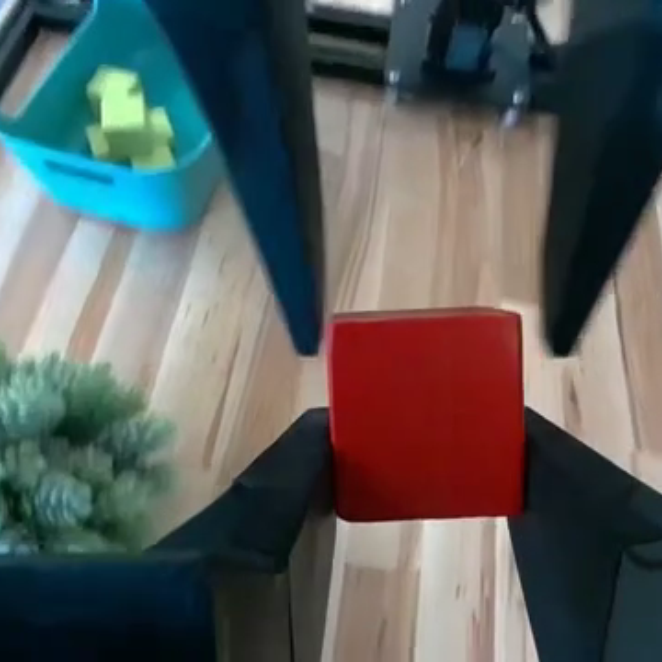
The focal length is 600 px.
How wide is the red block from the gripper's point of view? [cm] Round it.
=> about 3 centimeters
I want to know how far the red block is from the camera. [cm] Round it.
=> about 9 centimeters
